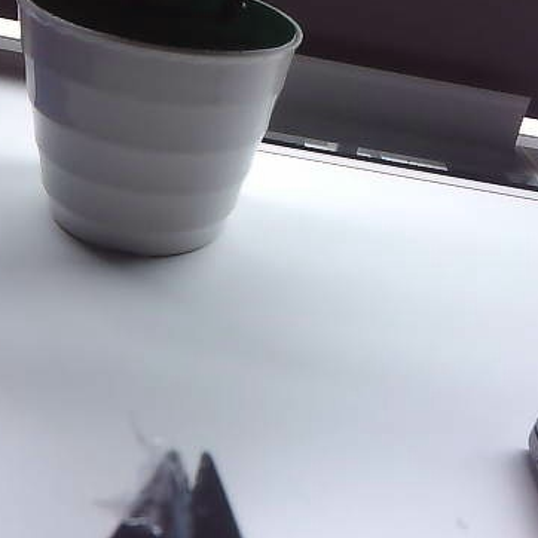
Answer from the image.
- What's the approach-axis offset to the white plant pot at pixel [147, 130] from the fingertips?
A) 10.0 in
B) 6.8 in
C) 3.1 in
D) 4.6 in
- A
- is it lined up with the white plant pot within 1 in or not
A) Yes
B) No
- B
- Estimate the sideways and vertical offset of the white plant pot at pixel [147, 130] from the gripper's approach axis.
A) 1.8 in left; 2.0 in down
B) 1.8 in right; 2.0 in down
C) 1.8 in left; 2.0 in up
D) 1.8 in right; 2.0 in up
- A
